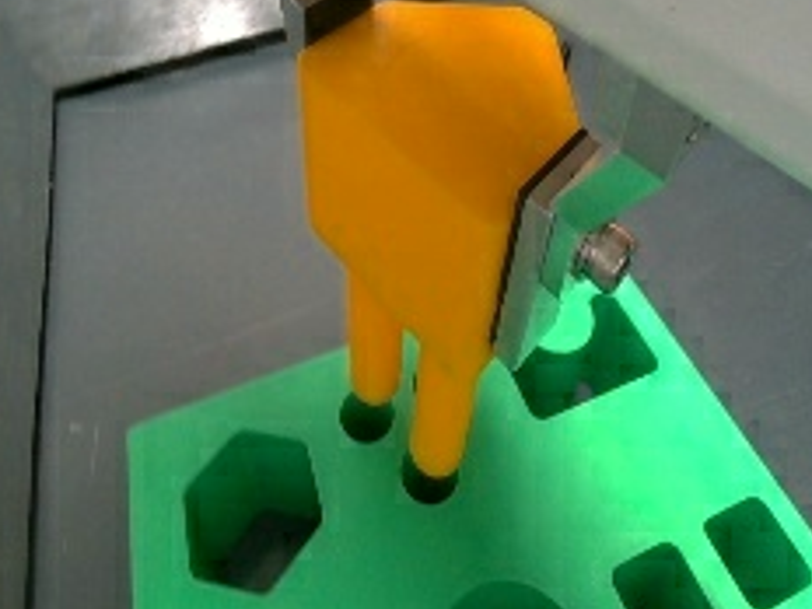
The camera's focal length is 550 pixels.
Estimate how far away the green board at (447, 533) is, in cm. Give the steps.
True size ~ 24.1 cm
Opposite edges: (134, 533), (810, 533)
Size in pixels = 810 - 134 = 676 px
Depth = focal length * true size / size in pixels = 550 * 24.1 / 676 = 19.6 cm
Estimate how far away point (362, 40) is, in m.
0.137
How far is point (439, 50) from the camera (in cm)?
13.5
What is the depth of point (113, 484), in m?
0.265
